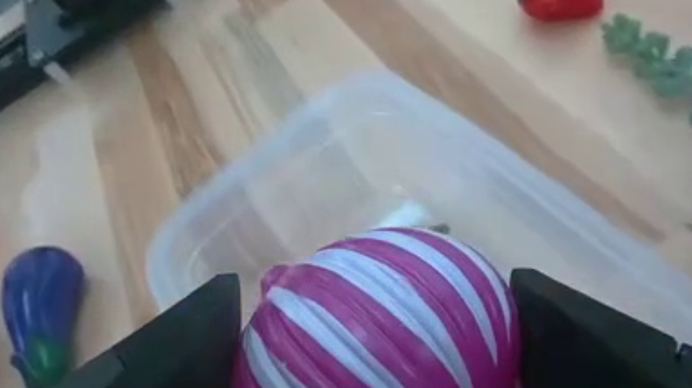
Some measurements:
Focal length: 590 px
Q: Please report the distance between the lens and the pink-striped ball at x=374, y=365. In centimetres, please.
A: Depth: 8.0 centimetres.
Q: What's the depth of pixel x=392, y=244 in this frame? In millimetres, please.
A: Close to 94 millimetres.
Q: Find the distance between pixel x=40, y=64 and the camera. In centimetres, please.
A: 42.2 centimetres.
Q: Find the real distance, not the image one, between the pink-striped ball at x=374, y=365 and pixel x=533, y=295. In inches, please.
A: My estimate is 1.2 inches.
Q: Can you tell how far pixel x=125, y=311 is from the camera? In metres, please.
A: The depth is 0.282 metres.
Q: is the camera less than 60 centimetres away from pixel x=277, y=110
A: Yes
